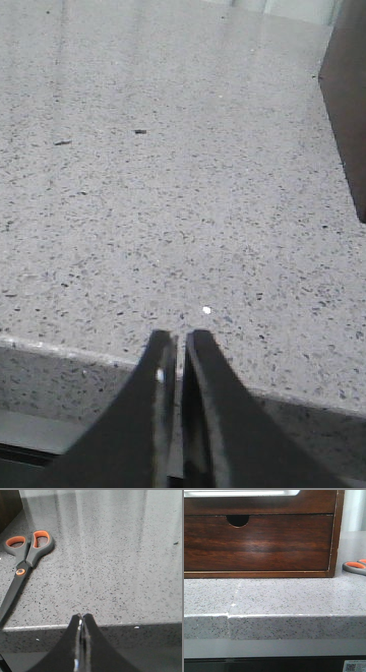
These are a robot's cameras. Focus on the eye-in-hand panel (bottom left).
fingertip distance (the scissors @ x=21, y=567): 15 centimeters
